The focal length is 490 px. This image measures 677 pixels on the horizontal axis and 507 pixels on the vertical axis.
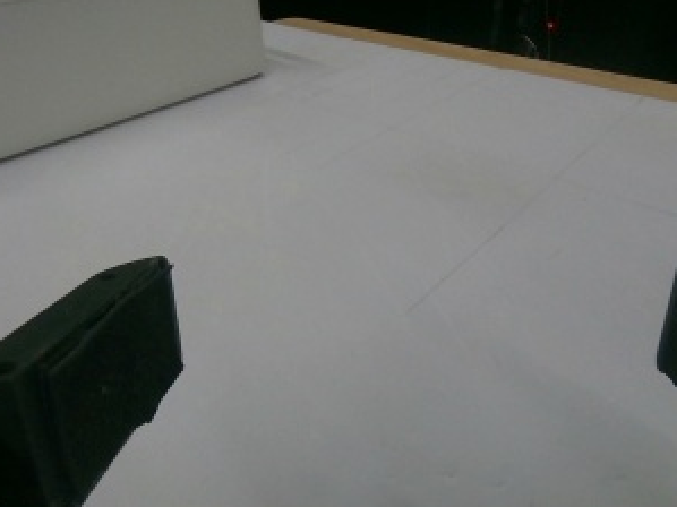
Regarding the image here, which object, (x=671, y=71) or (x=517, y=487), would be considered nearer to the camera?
(x=517, y=487)

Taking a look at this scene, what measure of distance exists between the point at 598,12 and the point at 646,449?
1.719 meters

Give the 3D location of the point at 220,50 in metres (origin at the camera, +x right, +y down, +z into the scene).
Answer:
(-0.094, -0.163, 0.406)

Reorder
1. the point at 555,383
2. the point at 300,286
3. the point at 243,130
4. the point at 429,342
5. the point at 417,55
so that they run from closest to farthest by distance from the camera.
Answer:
the point at 555,383 → the point at 429,342 → the point at 300,286 → the point at 243,130 → the point at 417,55

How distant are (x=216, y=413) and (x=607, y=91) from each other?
0.360 metres

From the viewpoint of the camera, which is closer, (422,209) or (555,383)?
(555,383)

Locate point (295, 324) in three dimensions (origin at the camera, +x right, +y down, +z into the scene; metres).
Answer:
(-0.017, 0.029, 0.199)

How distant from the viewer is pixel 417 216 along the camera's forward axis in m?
0.252

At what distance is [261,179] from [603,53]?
63.41 inches

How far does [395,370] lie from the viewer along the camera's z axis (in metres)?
0.176

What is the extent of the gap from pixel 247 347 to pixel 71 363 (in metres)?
0.130

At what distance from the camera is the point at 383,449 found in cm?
15.3

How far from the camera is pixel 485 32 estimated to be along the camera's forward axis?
153.3 cm

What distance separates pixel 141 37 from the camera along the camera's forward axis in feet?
1.187

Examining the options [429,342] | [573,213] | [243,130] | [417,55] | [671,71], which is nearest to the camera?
[429,342]

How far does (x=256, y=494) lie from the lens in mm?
145

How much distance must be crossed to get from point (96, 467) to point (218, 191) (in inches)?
9.12

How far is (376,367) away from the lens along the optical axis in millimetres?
178

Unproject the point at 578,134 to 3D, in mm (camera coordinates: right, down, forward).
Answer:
(155, -77, 307)

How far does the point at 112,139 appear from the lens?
14.13 inches

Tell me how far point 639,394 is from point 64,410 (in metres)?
0.168

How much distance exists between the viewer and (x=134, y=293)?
0.078 metres

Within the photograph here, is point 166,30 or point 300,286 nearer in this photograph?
point 300,286
